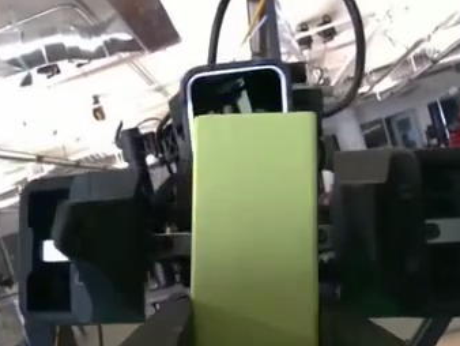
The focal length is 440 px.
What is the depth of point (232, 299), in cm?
9.4
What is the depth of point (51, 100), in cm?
481.5
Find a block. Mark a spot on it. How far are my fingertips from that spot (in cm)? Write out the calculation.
Where the fingertips would meet: pixel (254, 314), depth ≈ 11.0 cm
Block: pixel (253, 233), depth ≈ 9.5 cm
Forward = object depth - fingertip depth = 9.5 - 11.0 = -1.5 cm
Right of the fingertips ≈ -0.1 cm
Down from the fingertips ≈ -2.0 cm
Total distance = sqrt(forward^2 + right^2 + down^2) = sqrt((-1.5)^2 + (-0.1)^2 + (-2.0)^2) = 2.5 cm
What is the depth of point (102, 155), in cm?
522.7
